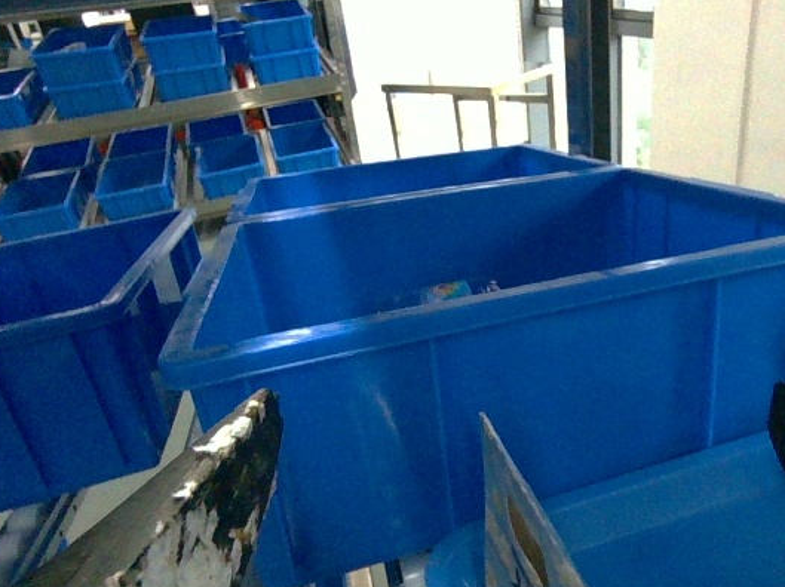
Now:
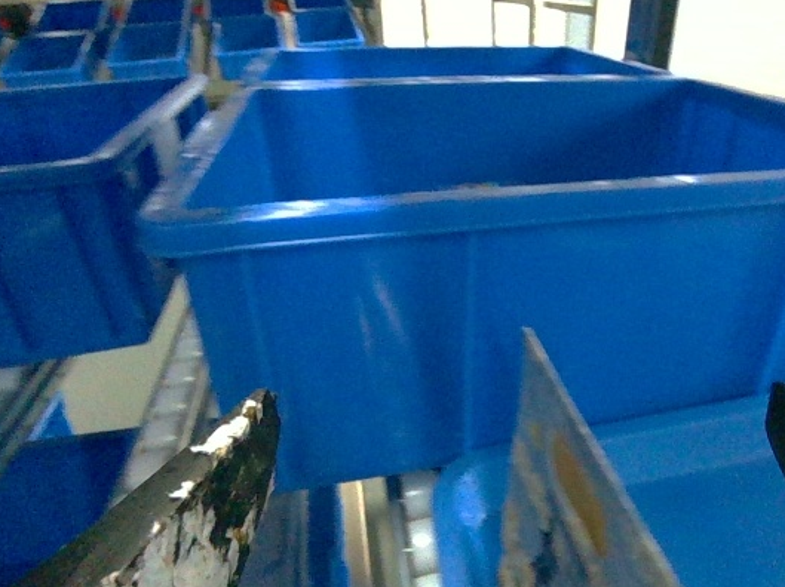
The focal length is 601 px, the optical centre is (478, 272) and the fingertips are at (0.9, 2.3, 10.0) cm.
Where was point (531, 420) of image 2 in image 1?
[494, 489]
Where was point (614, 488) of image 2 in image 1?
[546, 531]
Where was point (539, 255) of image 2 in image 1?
[495, 351]
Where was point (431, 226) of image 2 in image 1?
[404, 337]
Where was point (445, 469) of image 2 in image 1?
[436, 548]
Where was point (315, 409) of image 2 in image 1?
[318, 508]
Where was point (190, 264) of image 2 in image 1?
[202, 395]
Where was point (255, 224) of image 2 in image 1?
[254, 355]
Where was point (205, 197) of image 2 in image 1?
[208, 334]
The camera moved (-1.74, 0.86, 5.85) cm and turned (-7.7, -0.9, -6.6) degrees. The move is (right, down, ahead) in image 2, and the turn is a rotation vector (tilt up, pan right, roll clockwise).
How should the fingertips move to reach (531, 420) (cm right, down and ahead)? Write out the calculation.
Match in image 1: (494, 489)
Lens distortion: small
Corrected for the turn = (494, 489) rotated by (7.7, 0.9, 6.6) degrees = (483, 403)
Parallax in x = 483 - 531 = -48 px
Pixels from centre = 483 - 478 = 5 px
Depth = (focal length * move right - pixels from centre * move ahead) / parallax = (601 * (-1.74) - 5 * 5.85) / (-48) = (-1045.74 - 29.25) / (-48) = -1074.99 / (-48) = 22.4 cm
Right of the camera = (x - centre x) * depth / focal length = (531 - 478) * 22.4 / 601 = 2.0 cm
Down from the camera = (y - centre y) * depth / focal length = (420 - 272) * 22.4 / 601 = 5.5 cm
Offset = (right, down, depth) - fingertips = (2.0, 5.5, 22.4) - (0.9, 2.3, 10.0) = (1.1, 3.2, 12.4) cm
Between the fingers? no
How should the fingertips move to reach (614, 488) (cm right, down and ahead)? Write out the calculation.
Match in image 1: (546, 531)
Lens distortion: small
Corrected for the turn = (546, 531) rotated by (7.7, 0.9, 6.6) degrees = (528, 447)
Parallax in x = 528 - 614 = -86 px
Pixels from centre = 528 - 478 = 50 px
Depth = (focal length * move right - pixels from centre * move ahead) / parallax = (601 * (-1.74) - 50 * 5.85) / (-86) = (-1045.74 - 292.5) / (-86) = -1338.24 / (-86) = 15.6 cm
Right of the camera = (x - centre x) * depth / focal length = (614 - 478) * 15.6 / 601 = 3.5 cm
Down from the camera = (y - centre y) * depth / focal length = (488 - 272) * 15.6 / 601 = 5.6 cm
Offset = (right, down, depth) - fingertips = (3.5, 5.6, 15.6) - (0.9, 2.3, 10.0) = (2.6, 3.3, 5.6) cm
Between the fingers? no
